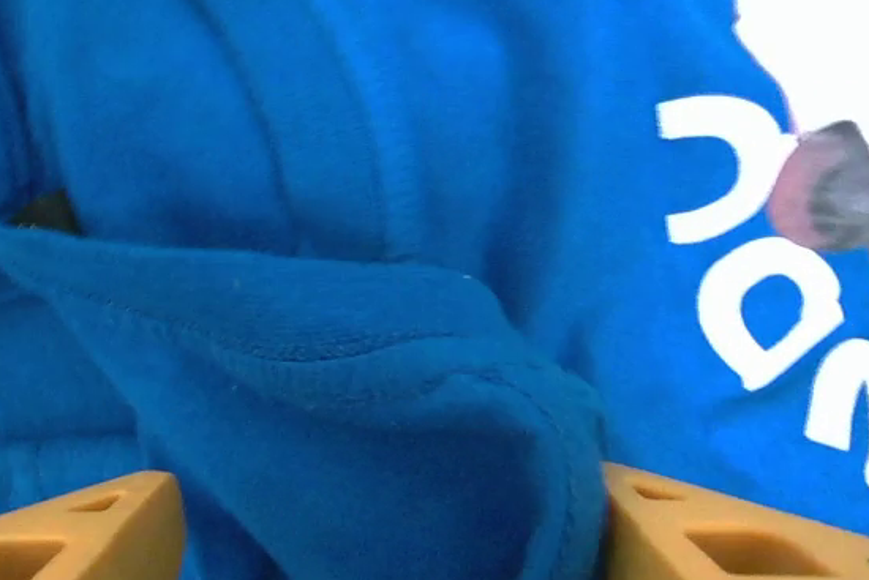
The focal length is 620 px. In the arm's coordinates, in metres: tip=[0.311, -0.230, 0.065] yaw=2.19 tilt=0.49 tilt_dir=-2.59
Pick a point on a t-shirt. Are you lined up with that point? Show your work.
T-shirt: pixel (373, 403)
Where the gripper would land: (370, 494)
Offset right in the image ~ 0.000 m
Offset up in the image ~ 0.016 m
Image right, in the arm's axes = (cos(yaw), sin(yaw)) = (cos(2.19), sin(2.19)) = (-0.580, 0.814)
Image up, in the arm's axes = (-sin(yaw), cos(yaw)) = (-0.814, -0.580)
Move = offset right * image right + offset up * image up = 0.000 * (-0.580, 0.814) + 0.016 * (-0.814, -0.580) = (-0.013, -0.009) m
Target = tip + move = (0.311, -0.230) + (-0.013, -0.009) = (0.298, -0.239) m
Length of the move = sqrt((-0.013)**2 + (-0.009)**2) = 0.016 m
Lined up (within 0.02 m)? 0.016 < 0.02, so yes
